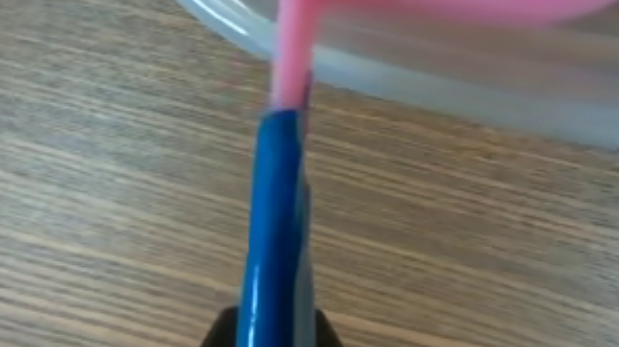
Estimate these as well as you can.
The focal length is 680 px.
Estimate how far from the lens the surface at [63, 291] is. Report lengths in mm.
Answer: Approximately 218 millimetres
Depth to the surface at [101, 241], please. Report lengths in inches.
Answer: Approximately 8.0 inches
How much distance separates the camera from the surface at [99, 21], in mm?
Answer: Approximately 166 millimetres
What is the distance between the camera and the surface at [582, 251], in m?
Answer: Approximately 0.166 metres
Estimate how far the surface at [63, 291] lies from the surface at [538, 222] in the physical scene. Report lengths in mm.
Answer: Approximately 145 millimetres
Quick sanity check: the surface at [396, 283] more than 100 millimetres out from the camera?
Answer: Yep
